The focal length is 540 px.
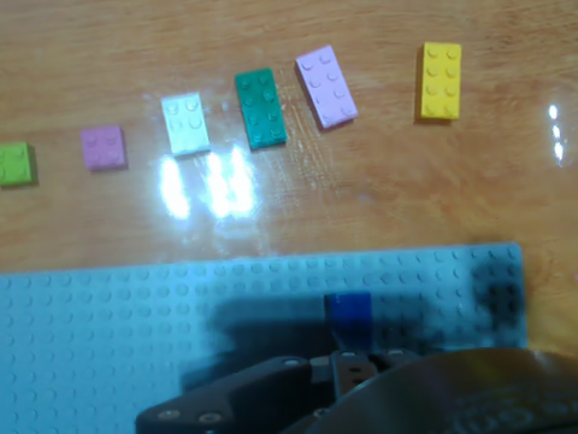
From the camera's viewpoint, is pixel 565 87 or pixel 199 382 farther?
pixel 565 87

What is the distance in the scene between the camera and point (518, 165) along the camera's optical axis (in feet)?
0.82

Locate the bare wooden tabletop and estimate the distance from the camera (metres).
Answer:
(226, 229), 0.233 metres

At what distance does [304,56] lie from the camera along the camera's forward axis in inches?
9.13

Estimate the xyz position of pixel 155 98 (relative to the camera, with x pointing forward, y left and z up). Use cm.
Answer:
(23.3, 5.8, 5.1)

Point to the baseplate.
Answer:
[47, 338]

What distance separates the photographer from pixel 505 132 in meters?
0.25

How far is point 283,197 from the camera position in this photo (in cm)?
23.7

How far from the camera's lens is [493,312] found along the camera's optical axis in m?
0.24

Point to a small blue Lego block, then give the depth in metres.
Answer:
(349, 310), 0.223 metres

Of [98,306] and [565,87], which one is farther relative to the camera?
[565,87]

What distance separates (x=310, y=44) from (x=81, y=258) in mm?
136

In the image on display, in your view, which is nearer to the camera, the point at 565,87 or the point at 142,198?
the point at 142,198

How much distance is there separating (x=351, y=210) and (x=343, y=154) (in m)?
0.03

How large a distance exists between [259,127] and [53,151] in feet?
0.29

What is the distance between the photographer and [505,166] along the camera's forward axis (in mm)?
248

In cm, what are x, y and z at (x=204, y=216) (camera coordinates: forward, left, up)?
(23.2, 3.6, 0.0)

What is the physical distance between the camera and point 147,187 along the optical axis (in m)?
0.23

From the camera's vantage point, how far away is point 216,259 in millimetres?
231

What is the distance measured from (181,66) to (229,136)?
0.04 m
